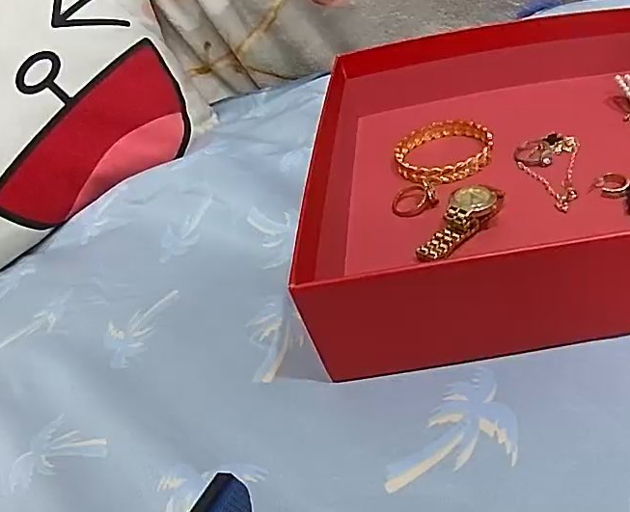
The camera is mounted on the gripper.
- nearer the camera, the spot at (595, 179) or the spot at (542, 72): spot at (595, 179)
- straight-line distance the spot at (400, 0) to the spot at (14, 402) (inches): 15.7
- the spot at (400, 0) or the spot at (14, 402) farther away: spot at (400, 0)
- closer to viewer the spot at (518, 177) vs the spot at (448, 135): spot at (518, 177)
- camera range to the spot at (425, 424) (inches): 7.5
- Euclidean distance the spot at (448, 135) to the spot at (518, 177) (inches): 2.7
